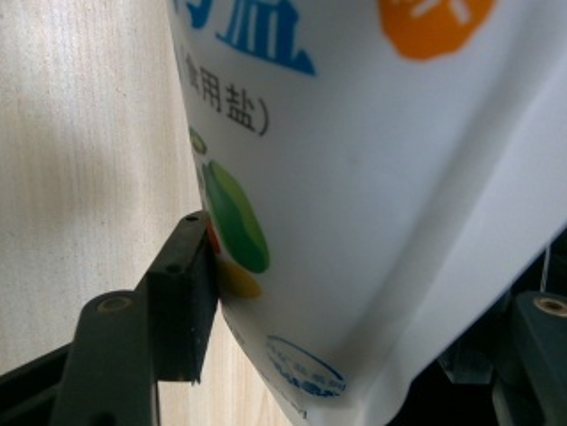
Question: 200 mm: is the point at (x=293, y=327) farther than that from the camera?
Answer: no

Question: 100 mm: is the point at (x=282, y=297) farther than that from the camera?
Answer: no

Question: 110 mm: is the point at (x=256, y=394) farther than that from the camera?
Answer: yes

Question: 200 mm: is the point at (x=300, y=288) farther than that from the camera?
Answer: no

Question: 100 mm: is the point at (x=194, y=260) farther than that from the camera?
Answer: no

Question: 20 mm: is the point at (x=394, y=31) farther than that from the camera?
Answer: yes

